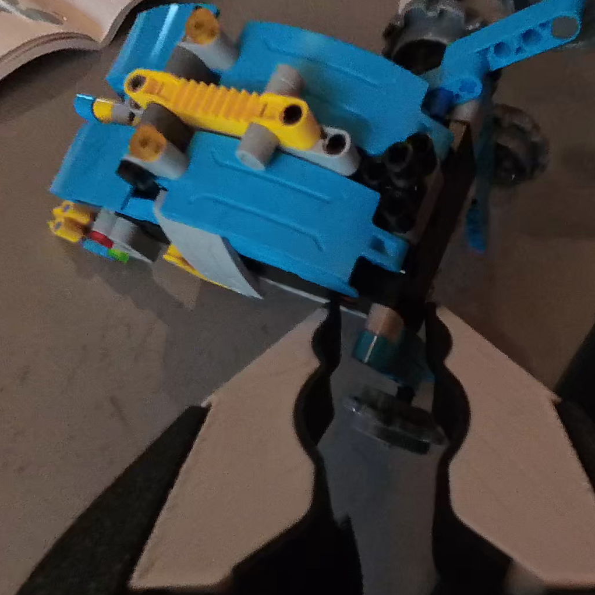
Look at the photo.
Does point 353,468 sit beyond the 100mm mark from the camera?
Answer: Yes.
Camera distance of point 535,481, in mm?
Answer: 67mm.
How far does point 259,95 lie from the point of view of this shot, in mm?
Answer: 124mm.
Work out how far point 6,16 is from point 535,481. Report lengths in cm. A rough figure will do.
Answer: 31cm.
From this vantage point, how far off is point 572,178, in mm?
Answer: 258mm.
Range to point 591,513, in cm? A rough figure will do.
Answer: 6cm.
